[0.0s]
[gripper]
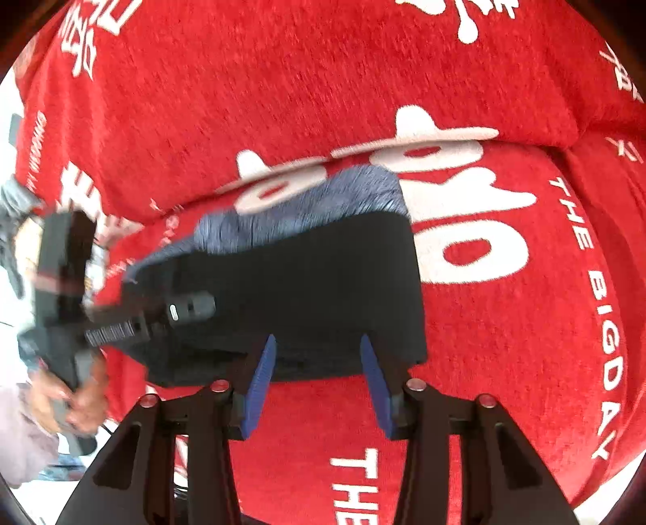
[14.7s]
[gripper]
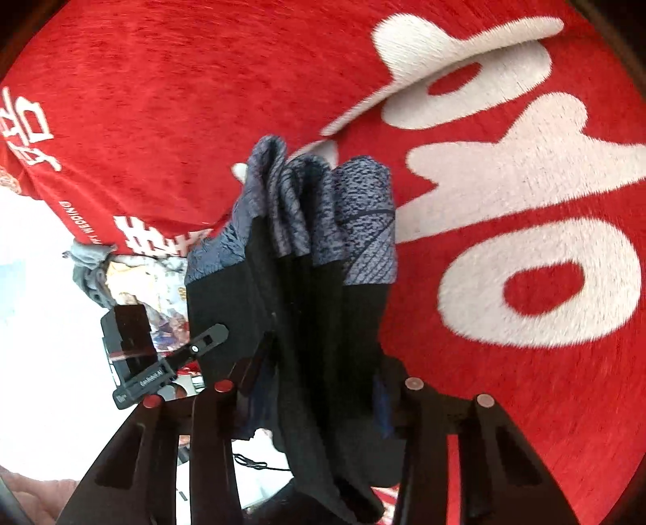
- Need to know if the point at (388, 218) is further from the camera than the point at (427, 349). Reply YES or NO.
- NO
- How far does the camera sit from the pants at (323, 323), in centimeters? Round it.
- approx. 11 centimeters
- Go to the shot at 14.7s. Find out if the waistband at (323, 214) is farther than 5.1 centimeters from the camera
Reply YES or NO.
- YES
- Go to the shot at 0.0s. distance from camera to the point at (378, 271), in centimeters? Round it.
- approx. 17 centimeters
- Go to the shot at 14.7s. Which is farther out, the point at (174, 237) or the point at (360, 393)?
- the point at (174, 237)
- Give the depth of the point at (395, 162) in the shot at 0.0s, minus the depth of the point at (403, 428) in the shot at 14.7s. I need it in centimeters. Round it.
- 19 centimeters
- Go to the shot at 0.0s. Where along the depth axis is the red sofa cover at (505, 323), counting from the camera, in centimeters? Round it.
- approx. 15 centimeters
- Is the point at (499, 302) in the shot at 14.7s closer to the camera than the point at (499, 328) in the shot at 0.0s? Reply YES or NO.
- YES
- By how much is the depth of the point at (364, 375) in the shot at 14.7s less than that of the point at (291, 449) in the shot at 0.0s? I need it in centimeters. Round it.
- 8 centimeters
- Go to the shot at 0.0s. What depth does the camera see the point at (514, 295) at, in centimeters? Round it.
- approx. 16 centimeters
